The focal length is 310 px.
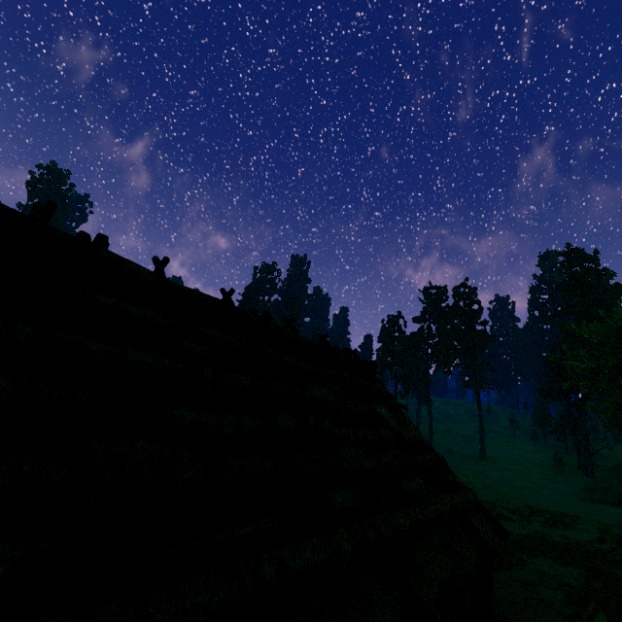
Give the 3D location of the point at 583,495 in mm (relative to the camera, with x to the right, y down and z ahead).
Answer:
(31638, 21374, 36094)

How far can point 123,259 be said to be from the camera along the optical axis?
548cm

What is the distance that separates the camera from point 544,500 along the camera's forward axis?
1312 inches

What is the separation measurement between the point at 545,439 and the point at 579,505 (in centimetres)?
5107

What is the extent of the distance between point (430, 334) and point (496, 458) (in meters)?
26.9

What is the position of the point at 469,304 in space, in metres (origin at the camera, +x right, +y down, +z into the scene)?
(35.41, -1.41, 69.31)

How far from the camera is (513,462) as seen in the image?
190ft

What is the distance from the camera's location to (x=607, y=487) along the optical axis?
34625 millimetres

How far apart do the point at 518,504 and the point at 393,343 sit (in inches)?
1782

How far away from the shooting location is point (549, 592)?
1061cm

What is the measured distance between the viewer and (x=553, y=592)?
34.9 feet

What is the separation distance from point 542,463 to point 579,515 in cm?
3827

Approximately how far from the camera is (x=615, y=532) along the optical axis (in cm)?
2319

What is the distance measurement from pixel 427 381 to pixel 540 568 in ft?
176

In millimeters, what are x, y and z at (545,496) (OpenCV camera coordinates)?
(26390, 20817, 34969)

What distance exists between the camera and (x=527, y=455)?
6450 cm

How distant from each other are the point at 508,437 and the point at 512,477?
41155mm

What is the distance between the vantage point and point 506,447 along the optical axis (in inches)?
2810
